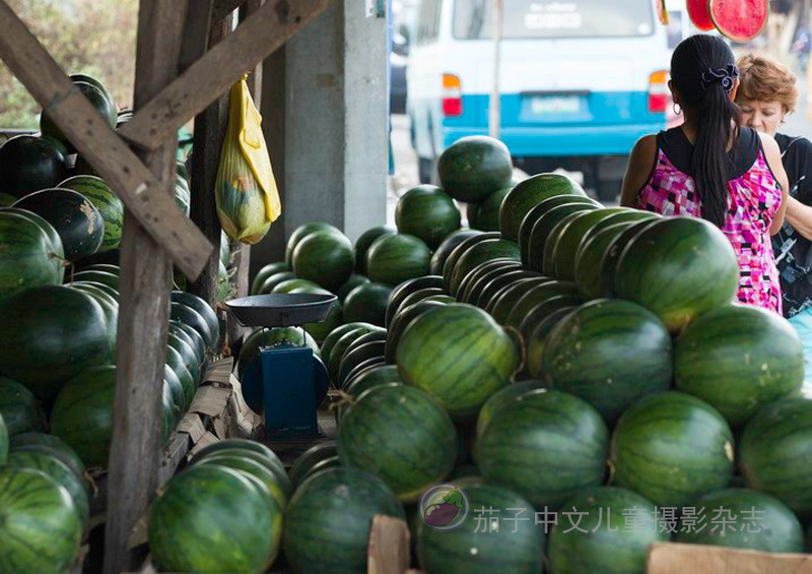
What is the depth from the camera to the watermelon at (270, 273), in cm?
643.8
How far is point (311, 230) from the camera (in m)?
6.227
